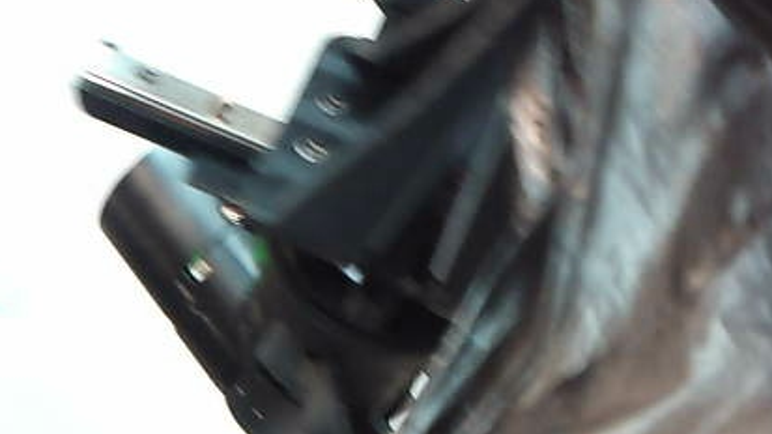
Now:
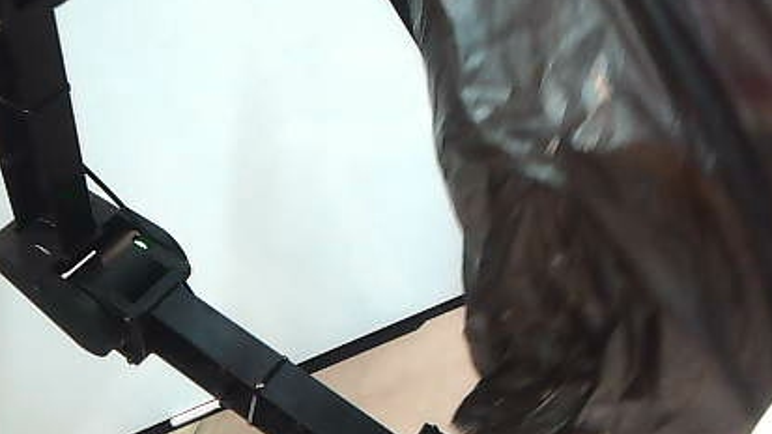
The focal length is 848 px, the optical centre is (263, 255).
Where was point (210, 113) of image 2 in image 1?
hidden
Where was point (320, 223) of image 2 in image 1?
hidden
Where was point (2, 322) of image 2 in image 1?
out of view
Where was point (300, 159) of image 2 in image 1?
hidden
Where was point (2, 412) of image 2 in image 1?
out of view
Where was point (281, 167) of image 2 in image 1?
hidden
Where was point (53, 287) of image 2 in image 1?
moved
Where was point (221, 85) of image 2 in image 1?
hidden
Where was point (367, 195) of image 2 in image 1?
hidden
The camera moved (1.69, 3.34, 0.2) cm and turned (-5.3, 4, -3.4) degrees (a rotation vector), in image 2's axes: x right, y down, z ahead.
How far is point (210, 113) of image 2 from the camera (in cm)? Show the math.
In image 1: hidden, so can't triangulate
Estimated depth ~ 107.4 cm
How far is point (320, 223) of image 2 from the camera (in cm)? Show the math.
In image 1: hidden, so can't triangulate
Estimated depth ~ 109.2 cm
